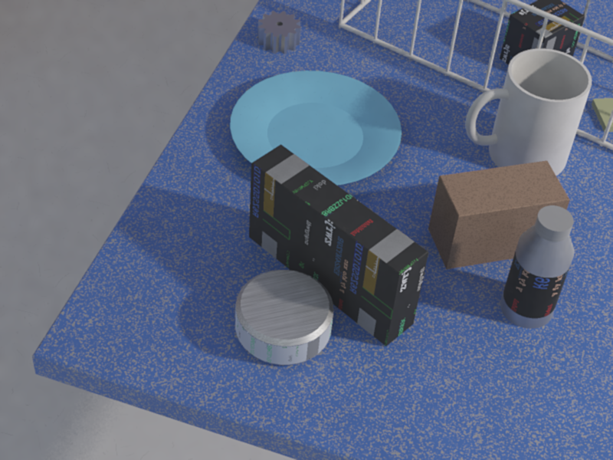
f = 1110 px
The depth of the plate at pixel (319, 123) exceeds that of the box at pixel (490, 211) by seventeen centimetres.
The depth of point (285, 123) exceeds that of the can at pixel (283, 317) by twenty-one centimetres.
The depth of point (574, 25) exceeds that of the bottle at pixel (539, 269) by sixteen centimetres.
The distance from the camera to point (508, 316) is one hundred centimetres.
